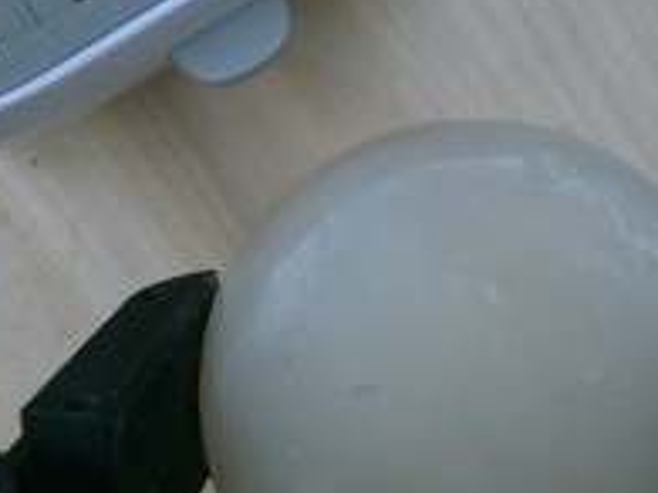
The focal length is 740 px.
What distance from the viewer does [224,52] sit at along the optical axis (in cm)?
13.0

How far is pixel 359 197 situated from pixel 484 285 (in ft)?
0.048

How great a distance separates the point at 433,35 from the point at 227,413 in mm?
111

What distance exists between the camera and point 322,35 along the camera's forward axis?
16.0 cm

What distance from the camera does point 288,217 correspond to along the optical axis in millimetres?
74

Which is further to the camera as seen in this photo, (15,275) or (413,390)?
(15,275)

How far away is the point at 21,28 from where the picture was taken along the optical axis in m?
0.134

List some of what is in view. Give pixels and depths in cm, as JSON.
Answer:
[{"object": "dish", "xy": [28, 59], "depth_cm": 12.2}]

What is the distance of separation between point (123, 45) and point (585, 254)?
0.282ft

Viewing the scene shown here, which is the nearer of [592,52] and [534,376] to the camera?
[534,376]

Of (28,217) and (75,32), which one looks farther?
(28,217)

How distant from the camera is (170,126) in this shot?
159mm

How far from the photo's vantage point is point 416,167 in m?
0.072

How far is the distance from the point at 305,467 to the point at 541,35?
12.4cm

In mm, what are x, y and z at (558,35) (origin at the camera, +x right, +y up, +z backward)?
(51, 47, -161)

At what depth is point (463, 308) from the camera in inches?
2.65

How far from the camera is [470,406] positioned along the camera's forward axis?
0.067 m

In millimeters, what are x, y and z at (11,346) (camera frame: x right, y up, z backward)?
(-65, -21, -159)
